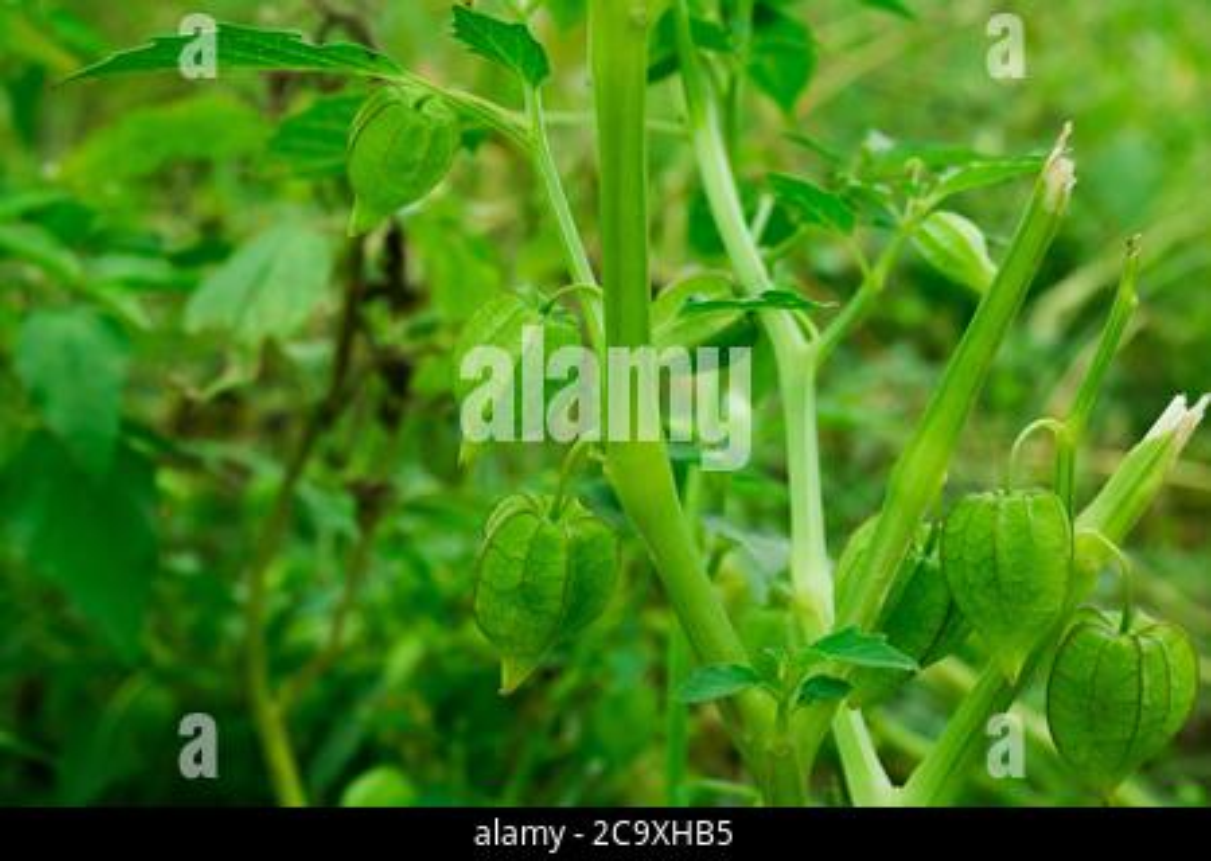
How far does the cape gooseberry husk at [539, 579] extend at its longest?
3.0 centimetres
Along whichever side is longest, how long is the green leaf at [248, 55]?
4.6 centimetres
I need to know which is nearer the camera, the small branch at [273, 544] or the green plant stem at [945, 418].
the green plant stem
The green leaf at [248, 55] is how far from the camera?
37.2 centimetres
what length is the green plant stem at [945, 418]
10.1 centimetres
